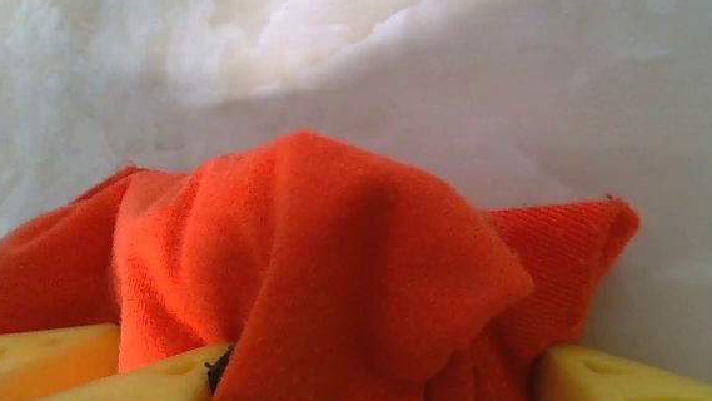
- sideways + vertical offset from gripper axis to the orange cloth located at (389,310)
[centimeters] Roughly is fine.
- left by 0 cm, then up by 2 cm
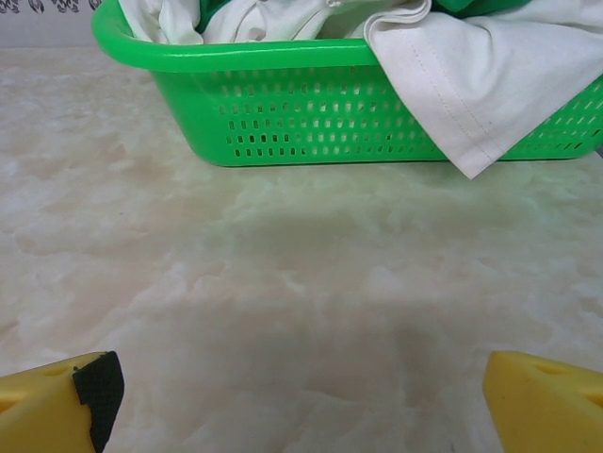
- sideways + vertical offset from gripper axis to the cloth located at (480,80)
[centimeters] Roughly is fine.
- right by 8 cm, then up by 6 cm
